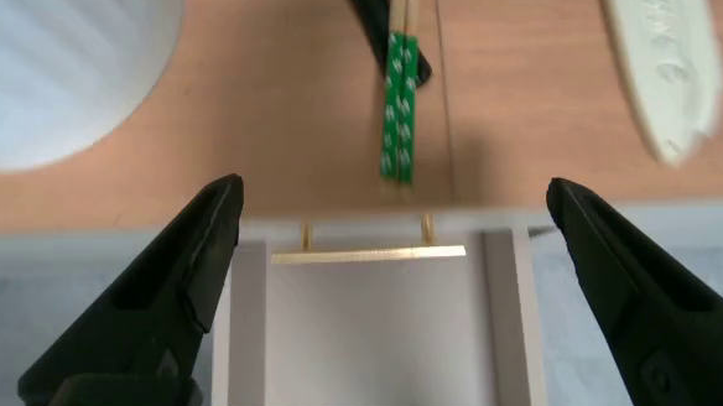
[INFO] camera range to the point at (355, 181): 0.202m
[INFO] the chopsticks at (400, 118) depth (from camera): 0.198m
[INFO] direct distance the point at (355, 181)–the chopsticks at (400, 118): 0.038m
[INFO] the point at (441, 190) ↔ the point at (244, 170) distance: 0.100m
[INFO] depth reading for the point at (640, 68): 0.193m
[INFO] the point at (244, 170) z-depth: 0.207m
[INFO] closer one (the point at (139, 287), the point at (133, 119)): the point at (139, 287)
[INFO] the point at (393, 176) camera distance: 0.200m
